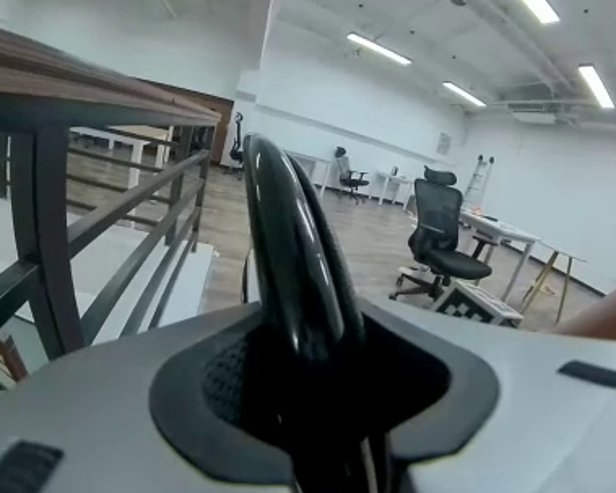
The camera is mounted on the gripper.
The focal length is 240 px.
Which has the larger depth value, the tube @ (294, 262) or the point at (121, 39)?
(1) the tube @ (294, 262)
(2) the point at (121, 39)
(2) the point at (121, 39)
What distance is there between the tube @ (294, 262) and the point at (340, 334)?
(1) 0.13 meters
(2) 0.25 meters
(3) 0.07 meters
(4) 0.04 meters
(4) 0.04 meters
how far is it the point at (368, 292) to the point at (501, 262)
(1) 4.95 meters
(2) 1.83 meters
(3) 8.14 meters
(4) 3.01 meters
(4) 3.01 meters
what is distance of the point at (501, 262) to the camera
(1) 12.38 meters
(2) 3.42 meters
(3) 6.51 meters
(2) 3.42 meters
